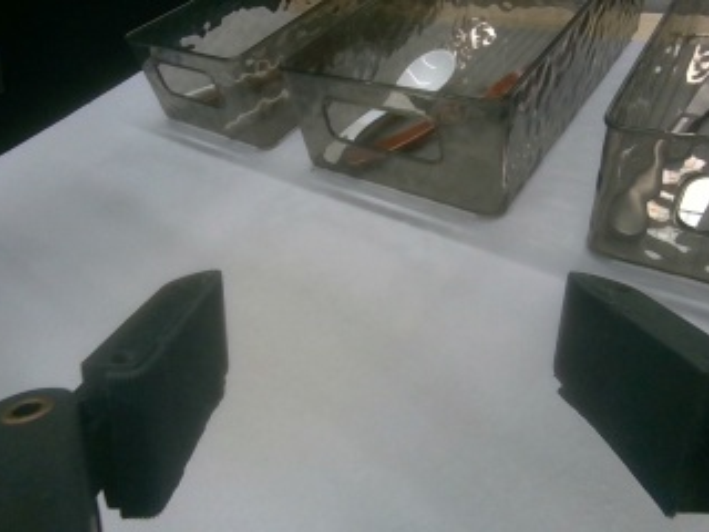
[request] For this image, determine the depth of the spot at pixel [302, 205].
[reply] 32.9 centimetres
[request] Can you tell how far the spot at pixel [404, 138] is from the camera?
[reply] 33.9 centimetres
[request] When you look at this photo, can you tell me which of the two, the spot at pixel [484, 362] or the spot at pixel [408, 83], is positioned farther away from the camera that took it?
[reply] the spot at pixel [408, 83]
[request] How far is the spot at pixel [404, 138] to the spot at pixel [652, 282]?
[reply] 18.1 centimetres
